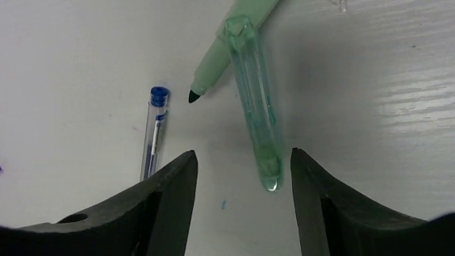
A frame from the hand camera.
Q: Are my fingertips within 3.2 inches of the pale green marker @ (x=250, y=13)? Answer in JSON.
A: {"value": true}
